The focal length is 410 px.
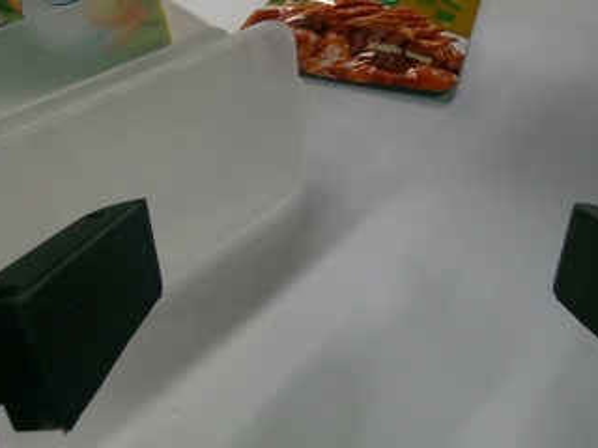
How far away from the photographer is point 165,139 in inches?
4.99

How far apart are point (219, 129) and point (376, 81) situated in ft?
0.492

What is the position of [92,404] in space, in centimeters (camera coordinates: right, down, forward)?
(-7.4, 6.5, 15.0)

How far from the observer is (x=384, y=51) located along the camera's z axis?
0.870 feet

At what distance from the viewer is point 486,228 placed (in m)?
0.183

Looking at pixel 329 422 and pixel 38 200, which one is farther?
pixel 329 422

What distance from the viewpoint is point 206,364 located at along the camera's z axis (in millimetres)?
155

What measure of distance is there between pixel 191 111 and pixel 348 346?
0.330ft

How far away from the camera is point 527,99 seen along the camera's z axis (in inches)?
9.53

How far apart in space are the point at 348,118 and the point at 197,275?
128 millimetres

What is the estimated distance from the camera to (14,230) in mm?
115

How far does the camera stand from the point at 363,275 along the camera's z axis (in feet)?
0.569

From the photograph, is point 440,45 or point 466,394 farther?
point 440,45

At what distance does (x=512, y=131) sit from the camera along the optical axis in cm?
22.4

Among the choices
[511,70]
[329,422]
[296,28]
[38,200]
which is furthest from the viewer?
[296,28]

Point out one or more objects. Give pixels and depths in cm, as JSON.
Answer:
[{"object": "translucent plastic storage box", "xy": [109, 148], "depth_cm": 11.5}, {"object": "red snack packet", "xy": [372, 47], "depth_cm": 26.8}]

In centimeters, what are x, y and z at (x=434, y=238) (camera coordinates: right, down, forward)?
(6.2, 0.6, 18.2)

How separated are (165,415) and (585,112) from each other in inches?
10.68
